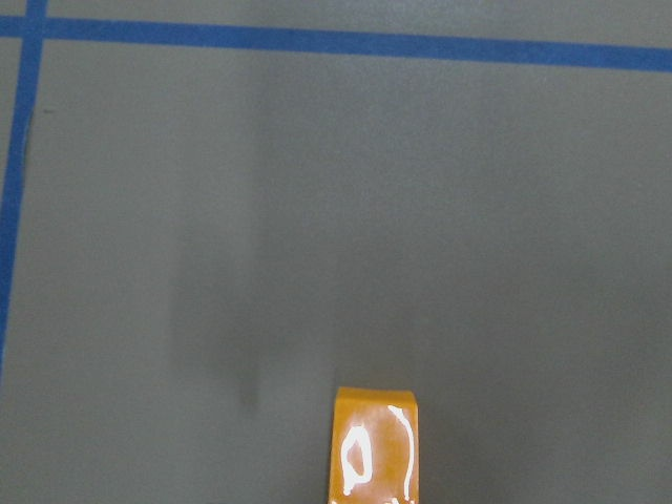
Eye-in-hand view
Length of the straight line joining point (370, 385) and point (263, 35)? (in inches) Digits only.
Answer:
6.2
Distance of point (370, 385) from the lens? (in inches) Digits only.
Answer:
8.0
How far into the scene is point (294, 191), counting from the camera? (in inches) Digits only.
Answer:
8.2
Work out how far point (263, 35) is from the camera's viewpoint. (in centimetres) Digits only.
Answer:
21.3
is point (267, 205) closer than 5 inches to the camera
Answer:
Nope.
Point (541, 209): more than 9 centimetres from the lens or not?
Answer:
Yep.
